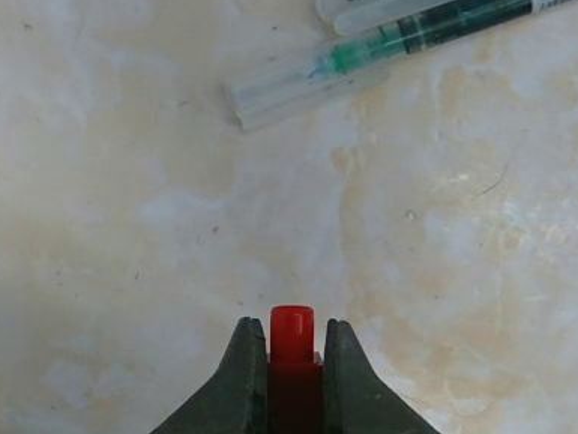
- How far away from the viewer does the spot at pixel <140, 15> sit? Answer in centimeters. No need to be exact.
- 19 centimeters
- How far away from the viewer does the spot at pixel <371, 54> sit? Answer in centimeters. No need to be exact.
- 17 centimeters
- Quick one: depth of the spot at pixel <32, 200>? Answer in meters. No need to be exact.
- 0.20 meters
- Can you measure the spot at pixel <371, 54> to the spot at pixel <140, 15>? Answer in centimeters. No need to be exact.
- 7 centimeters
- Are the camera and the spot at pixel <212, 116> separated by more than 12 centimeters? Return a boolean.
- true
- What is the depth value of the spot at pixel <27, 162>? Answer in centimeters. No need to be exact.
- 20 centimeters
